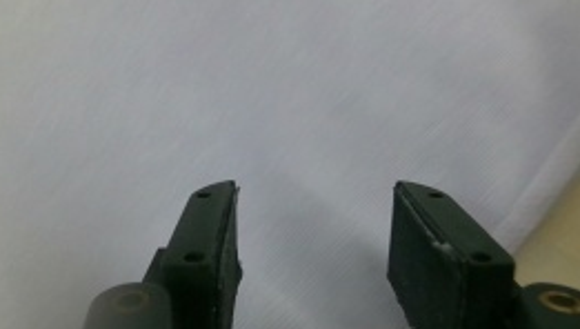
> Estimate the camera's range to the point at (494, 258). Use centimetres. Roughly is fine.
7 cm
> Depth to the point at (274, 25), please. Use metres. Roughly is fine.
0.19 m
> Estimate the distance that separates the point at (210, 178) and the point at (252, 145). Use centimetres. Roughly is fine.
2 cm
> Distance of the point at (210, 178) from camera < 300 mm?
Yes
